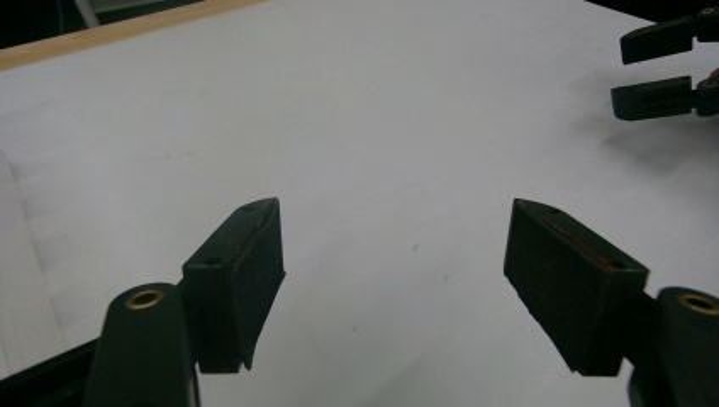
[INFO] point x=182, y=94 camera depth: 28 centimetres
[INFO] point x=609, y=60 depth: 33 centimetres
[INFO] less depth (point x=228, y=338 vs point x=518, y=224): point x=228, y=338
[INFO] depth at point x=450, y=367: 15 centimetres
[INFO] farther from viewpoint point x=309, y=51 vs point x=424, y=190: point x=309, y=51
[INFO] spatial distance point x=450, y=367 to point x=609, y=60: 32 centimetres
